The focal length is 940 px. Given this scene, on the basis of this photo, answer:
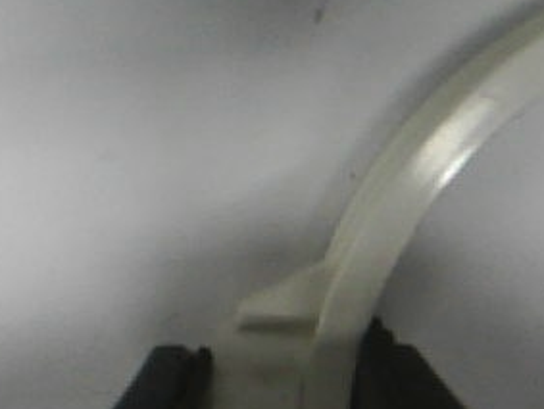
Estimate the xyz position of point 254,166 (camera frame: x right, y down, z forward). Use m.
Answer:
(-0.002, -0.005, 0.132)

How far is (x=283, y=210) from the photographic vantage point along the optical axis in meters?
0.13

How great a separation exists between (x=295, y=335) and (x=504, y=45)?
0.05 meters

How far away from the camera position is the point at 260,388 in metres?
0.13

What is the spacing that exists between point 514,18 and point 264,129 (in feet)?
0.12

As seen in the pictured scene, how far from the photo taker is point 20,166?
12.9cm

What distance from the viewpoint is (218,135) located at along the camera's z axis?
130mm

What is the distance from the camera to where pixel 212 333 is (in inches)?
5.39

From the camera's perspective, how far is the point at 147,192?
13.1 cm

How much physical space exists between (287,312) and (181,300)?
0.67 inches

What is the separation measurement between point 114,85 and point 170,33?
1.0 centimetres

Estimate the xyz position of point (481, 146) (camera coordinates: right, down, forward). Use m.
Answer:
(0.027, -0.007, 0.121)

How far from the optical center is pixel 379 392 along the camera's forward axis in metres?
0.11

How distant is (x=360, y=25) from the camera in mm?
129

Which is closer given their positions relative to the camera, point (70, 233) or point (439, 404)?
point (439, 404)

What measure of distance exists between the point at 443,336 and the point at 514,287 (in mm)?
13

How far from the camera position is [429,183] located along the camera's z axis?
4.77 inches

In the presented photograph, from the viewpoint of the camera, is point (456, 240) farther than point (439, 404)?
Yes

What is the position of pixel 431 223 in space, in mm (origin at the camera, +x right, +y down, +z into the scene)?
(23, 3, 136)
